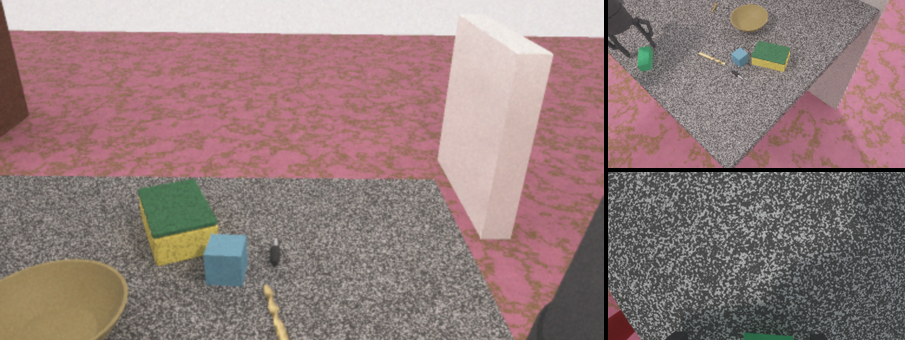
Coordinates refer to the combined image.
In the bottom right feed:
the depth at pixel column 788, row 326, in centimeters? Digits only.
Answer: 14.8
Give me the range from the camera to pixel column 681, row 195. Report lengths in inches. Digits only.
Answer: 5.4
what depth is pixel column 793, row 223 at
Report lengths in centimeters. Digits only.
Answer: 14.1
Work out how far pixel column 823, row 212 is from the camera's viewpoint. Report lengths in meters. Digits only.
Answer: 0.140
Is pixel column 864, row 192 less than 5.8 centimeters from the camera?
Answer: no
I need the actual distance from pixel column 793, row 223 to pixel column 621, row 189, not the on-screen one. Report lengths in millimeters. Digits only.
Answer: 115
